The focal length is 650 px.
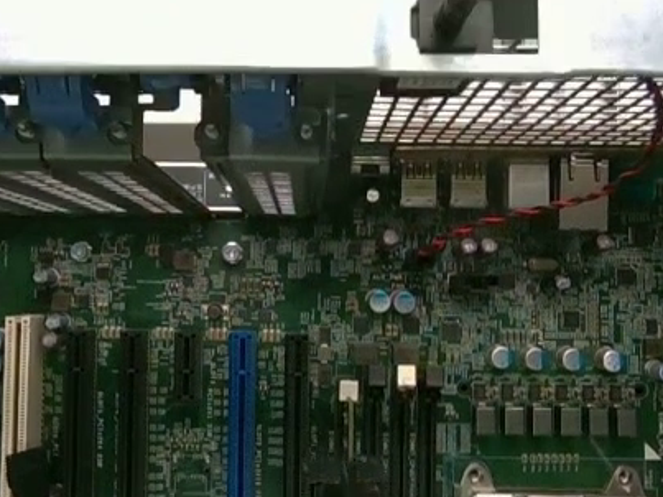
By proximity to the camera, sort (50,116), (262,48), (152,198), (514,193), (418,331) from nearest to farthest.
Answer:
(262,48) → (50,116) → (152,198) → (514,193) → (418,331)

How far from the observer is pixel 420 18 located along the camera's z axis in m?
0.101

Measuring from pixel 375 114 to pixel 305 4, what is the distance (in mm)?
83

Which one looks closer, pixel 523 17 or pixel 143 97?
pixel 523 17

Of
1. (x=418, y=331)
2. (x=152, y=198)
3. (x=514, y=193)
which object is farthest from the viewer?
(x=418, y=331)

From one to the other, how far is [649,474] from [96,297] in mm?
221

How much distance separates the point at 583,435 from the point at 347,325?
9.8 centimetres

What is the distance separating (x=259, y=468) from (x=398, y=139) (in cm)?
13.2

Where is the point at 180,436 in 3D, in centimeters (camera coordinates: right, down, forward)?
(-5.8, 7.2, 24.3)

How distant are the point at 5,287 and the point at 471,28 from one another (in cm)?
21.1

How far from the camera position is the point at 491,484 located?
0.245 meters

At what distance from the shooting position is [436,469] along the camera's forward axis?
245mm

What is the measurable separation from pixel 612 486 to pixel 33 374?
22.1cm

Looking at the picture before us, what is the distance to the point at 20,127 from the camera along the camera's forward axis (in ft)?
0.448

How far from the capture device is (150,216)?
0.802 ft

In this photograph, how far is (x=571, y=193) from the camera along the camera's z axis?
22.5 centimetres

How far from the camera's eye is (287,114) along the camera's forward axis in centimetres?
13.4

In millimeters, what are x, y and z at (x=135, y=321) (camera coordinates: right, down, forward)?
(-75, 28, 245)

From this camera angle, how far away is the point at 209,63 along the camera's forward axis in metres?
0.100

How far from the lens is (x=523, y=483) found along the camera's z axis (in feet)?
0.807

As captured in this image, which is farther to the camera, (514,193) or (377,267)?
(377,267)

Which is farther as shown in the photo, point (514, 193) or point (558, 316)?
point (558, 316)

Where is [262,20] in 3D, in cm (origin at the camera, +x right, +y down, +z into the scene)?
(-1.1, -3.5, 10.0)
